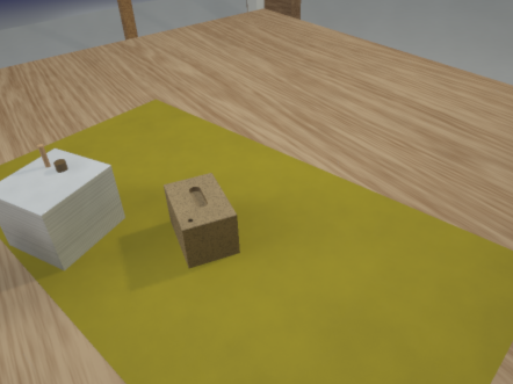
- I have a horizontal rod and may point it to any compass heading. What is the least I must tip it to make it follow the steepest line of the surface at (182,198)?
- 1°
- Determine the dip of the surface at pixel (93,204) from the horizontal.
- 90°
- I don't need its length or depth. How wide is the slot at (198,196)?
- 0.4 inches
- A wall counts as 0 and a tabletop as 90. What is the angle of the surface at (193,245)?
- 0°
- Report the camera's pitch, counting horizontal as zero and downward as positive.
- 37°
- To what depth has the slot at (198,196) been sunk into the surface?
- 0.2 inches
